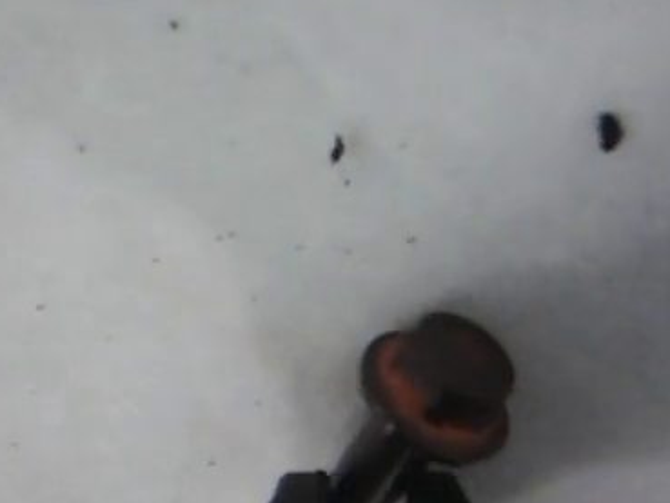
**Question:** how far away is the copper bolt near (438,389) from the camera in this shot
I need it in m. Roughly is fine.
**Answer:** 0.11 m or so.

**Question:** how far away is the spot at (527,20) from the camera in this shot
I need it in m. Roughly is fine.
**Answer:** 0.10 m or so.

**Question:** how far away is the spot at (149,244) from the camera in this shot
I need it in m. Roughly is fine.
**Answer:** 0.13 m or so.

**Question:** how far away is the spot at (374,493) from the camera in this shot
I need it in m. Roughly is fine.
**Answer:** 0.11 m or so.

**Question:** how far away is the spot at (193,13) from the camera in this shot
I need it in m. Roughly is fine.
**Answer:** 0.11 m or so.

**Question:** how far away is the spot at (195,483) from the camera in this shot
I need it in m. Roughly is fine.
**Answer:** 0.14 m or so.

